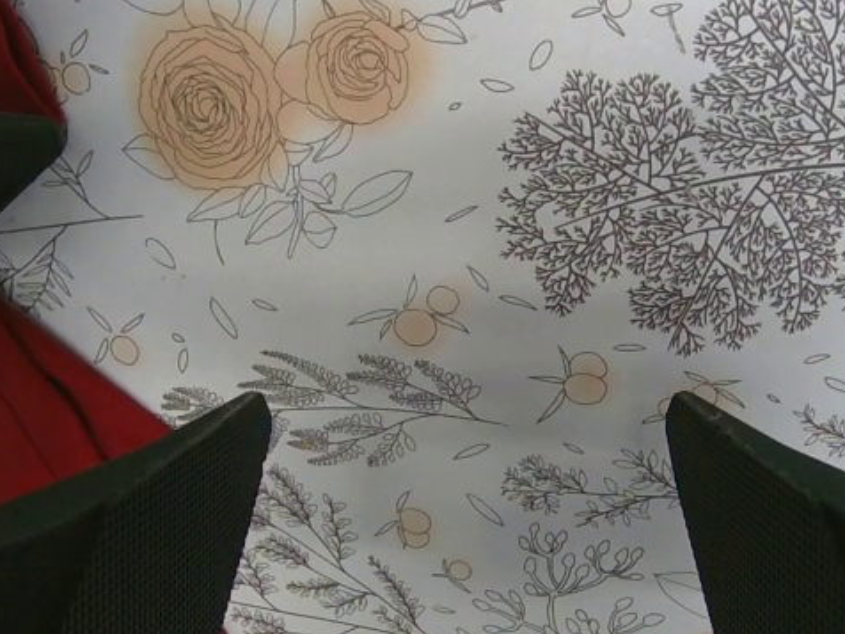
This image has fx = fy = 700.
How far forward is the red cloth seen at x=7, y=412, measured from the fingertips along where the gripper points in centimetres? 2.7 centimetres
